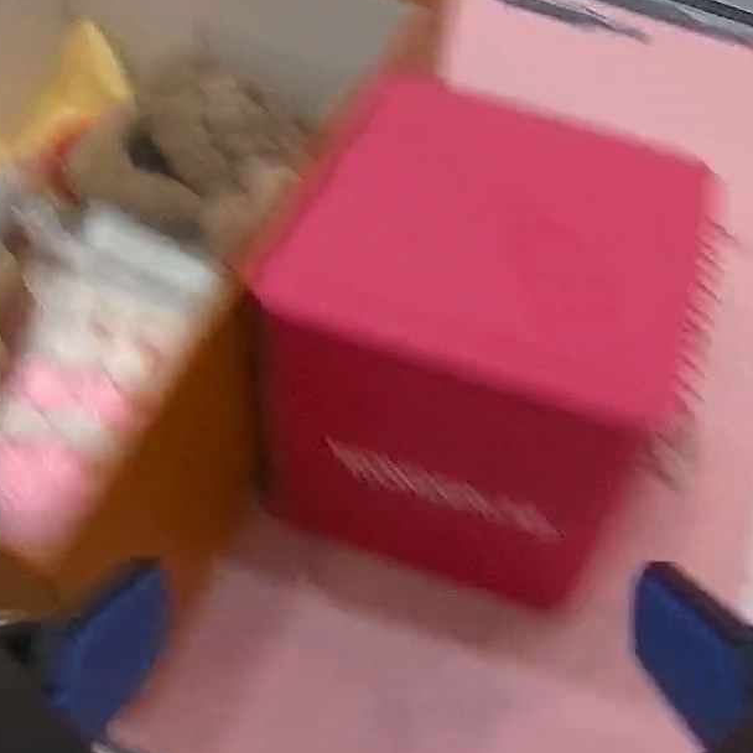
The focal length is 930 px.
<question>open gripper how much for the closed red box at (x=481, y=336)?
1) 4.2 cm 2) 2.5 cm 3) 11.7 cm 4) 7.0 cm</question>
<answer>3</answer>
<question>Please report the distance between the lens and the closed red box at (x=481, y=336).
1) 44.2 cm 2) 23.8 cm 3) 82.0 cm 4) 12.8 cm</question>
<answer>2</answer>
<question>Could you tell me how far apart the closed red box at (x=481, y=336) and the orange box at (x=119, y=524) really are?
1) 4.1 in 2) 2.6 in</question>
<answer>1</answer>
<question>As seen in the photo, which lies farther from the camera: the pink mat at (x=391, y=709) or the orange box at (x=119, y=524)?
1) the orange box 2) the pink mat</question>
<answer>2</answer>
